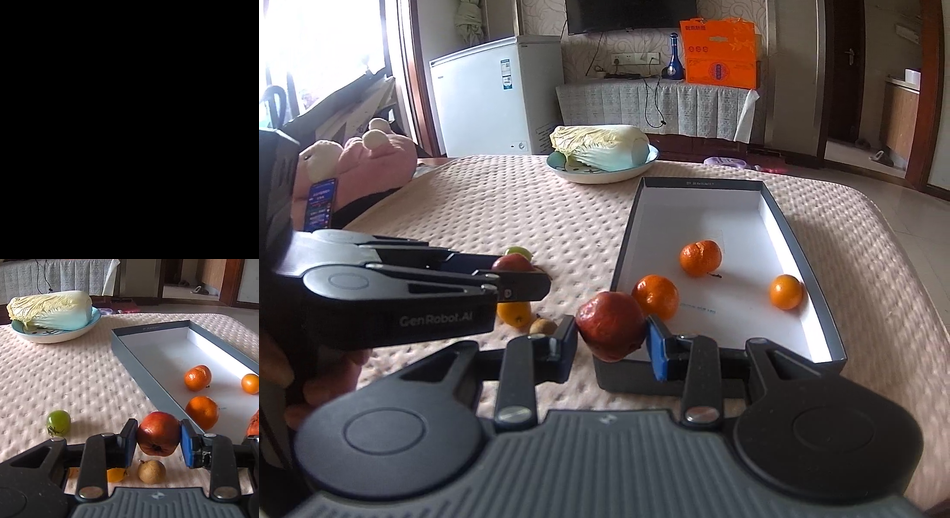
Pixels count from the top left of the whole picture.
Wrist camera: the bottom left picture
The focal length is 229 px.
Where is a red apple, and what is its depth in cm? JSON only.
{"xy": [159, 437], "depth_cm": 13.7}
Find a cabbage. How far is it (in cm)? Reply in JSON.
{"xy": [52, 309], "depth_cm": 41.5}
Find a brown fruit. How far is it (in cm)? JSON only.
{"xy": [151, 471], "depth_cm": 19.1}
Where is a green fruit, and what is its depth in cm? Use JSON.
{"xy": [57, 421], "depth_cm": 22.8}
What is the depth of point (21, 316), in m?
0.418
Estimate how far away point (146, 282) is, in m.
2.147
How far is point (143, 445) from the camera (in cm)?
14.1
